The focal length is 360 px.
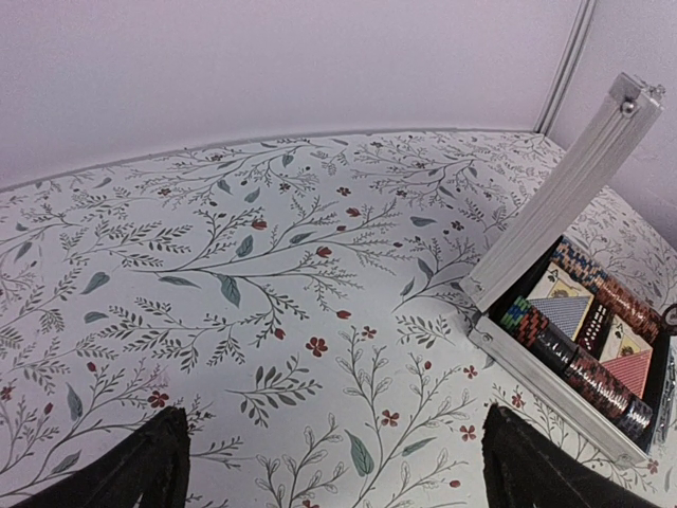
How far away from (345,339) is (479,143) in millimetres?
498

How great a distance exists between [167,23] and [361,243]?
1.178ft

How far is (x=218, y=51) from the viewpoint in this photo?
0.407m

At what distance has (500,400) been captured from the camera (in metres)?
0.257

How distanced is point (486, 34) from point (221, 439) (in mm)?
714

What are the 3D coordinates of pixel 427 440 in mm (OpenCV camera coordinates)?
(67, 138, 229)

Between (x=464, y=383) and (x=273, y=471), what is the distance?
0.534 ft

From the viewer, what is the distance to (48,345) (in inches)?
8.95

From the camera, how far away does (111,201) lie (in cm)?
36.1

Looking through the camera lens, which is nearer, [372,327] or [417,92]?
[372,327]

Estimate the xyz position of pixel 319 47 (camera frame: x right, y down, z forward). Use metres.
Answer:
(-0.022, -0.289, 0.460)

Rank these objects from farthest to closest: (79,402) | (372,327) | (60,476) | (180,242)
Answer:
(180,242)
(372,327)
(79,402)
(60,476)

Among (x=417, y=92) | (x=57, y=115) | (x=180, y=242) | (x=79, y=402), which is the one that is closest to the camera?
(x=79, y=402)

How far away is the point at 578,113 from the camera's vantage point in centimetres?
68.8

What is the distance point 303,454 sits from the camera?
21.3cm

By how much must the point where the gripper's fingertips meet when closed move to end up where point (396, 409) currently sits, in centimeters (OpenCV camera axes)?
(4.4, 6.6, 15.2)

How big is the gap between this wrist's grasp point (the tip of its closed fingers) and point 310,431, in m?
0.152

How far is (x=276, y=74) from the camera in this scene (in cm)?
46.7

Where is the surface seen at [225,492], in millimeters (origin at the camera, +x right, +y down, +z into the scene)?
(-69, 154, 186)

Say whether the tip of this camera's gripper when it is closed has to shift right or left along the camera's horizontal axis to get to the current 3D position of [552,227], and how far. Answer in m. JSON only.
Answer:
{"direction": "right", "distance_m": 0.138}

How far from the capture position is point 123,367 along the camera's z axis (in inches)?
9.14

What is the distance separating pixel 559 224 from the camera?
198 mm

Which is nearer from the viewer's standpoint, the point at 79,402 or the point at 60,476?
the point at 60,476

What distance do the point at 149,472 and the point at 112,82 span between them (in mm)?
470

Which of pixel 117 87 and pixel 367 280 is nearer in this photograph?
pixel 367 280

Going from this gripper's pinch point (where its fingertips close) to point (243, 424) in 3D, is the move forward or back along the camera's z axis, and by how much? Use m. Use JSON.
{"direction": "forward", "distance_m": 0.128}

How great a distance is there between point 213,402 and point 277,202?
0.233m
